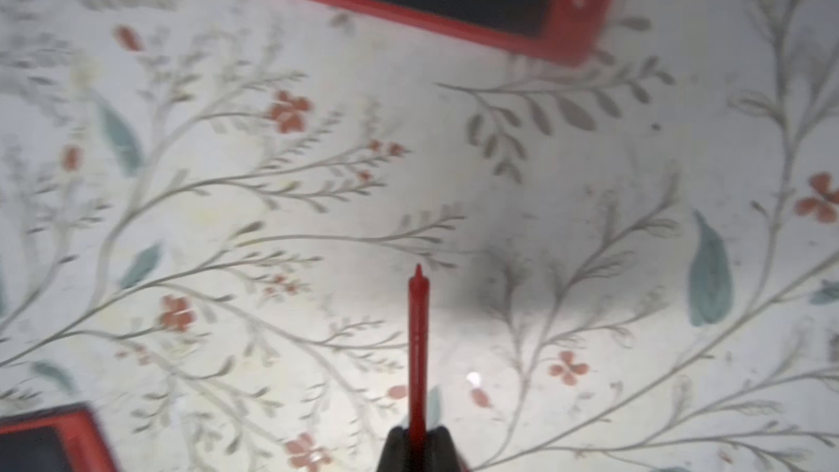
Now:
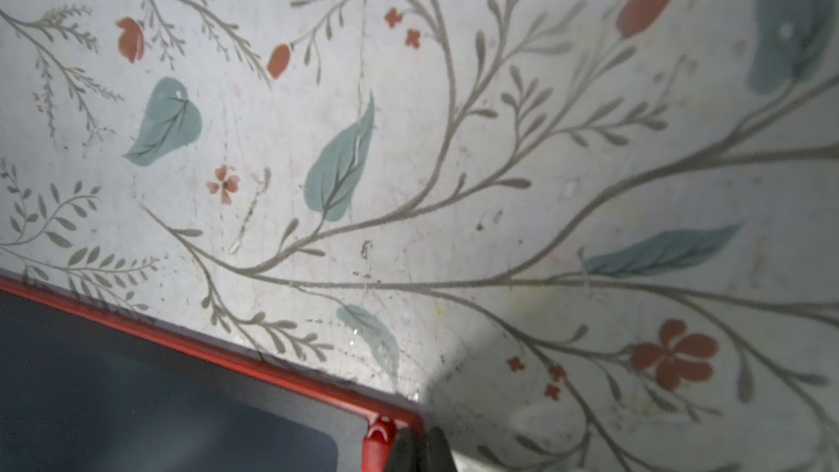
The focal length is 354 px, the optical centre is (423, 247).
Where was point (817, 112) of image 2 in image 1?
[154, 178]
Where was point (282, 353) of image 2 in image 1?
[17, 410]
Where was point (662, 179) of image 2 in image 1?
[122, 230]
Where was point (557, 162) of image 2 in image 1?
[79, 241]
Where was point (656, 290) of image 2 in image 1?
[151, 285]
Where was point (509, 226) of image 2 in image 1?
[78, 281]
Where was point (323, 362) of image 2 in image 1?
[39, 404]
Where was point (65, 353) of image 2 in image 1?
out of view
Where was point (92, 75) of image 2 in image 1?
out of view
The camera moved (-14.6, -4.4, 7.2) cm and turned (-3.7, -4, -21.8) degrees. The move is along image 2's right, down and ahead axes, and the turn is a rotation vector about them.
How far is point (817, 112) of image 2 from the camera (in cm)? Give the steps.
Match in image 1: (154, 178)
Lens distortion: small, but non-square pixels can throw off triangulation
Depth ≈ 6.5 cm
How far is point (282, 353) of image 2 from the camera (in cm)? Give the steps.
Match in image 1: (17, 410)
Lens distortion: small, but non-square pixels can throw off triangulation
Depth ≈ 11.0 cm
